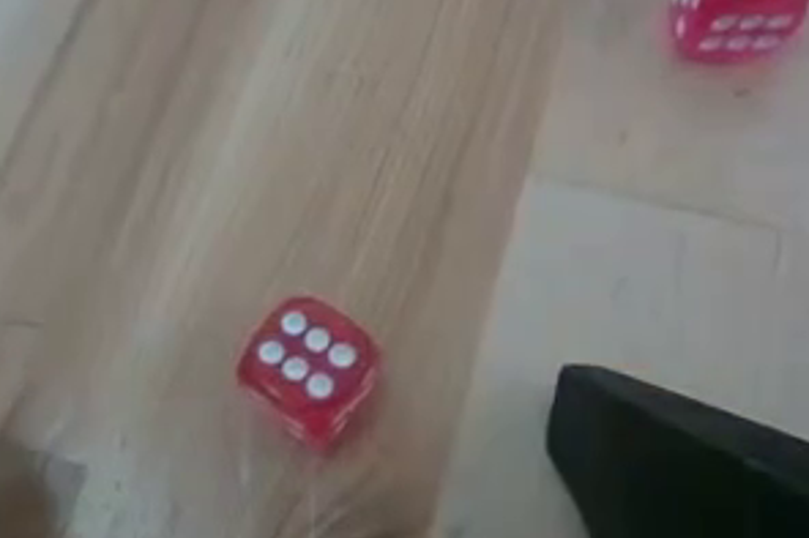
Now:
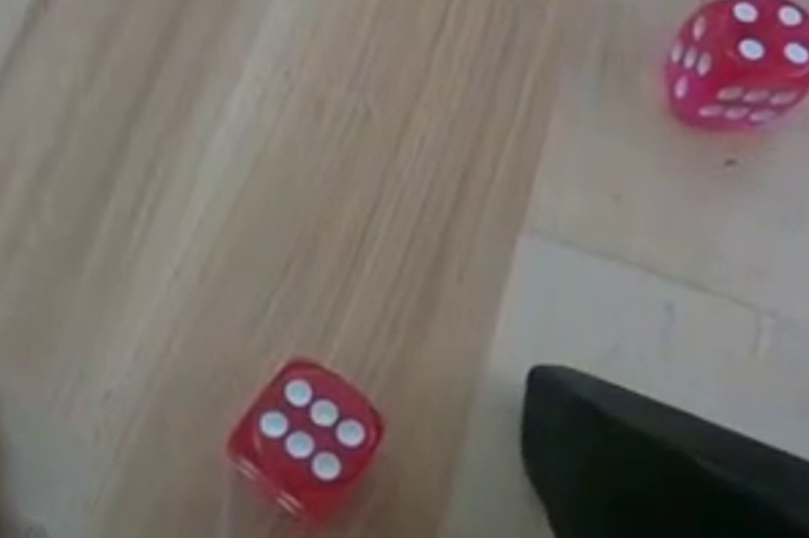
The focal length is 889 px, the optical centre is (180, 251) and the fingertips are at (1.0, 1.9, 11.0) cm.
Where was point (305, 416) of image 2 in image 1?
[300, 343]
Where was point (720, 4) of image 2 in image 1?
out of view
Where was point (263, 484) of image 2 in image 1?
[269, 409]
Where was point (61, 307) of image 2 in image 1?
[98, 274]
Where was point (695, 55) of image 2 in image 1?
out of view
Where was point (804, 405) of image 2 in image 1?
out of view
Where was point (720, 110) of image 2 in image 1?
[720, 42]
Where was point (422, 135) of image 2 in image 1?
[426, 97]
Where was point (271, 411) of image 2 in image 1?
[270, 340]
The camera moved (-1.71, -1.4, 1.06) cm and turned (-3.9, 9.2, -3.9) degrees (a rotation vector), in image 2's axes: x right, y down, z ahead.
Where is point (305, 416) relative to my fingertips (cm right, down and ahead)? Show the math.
Same point in image 1: (300, 343)
Lens distortion: small
Corrected for the turn = (300, 343) rotated by (3.9, -9.2, 3.9) degrees = (152, 285)
Shift in x = 152 - 305 = -153 px
Pixels from centre = 152 - 180 = -28 px
Depth = (focal length * move right - pixels from centre * move ahead) / shift = (889 * (-1.71) - (-28) * 1.06) / (-153) = (-1520.19 - (-29.68)) / (-153) = -1490.51 / (-153) = 9.7 cm
Right of the camera = (x - centre x) * depth / focal length = (305 - 180) * 9.7 / 889 = 1.4 cm
Down from the camera = (y - centre y) * depth / focal length = (416 - 251) * 9.7 / 889 = 1.8 cm
From the fingertips = (right, down, depth) - fingertips = (1.4, 1.8, 9.7) - (1.0, 1.9, 11.0) = (0.4, -0.1, -1.3) cm
Between the fingers? yes
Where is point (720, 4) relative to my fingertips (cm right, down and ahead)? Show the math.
Same point in image 1: out of view, so can't triangulate
Depth by eye: about 11.8 cm
Right of the camera = (x - centre x) * depth / focal length = (720 - 180) * 11.8 / 889 = 7.2 cm
Down from the camera = (y - centre y) * depth / focal length = (4 - 251) * 11.8 / 889 = -3.3 cm
From the fingertips = (right, down, depth) - fingertips = (7.2, -3.3, 11.8) - (1.0, 1.9, 11.0) = (6.2, -5.2, 0.8) cm
Between the fingers? no
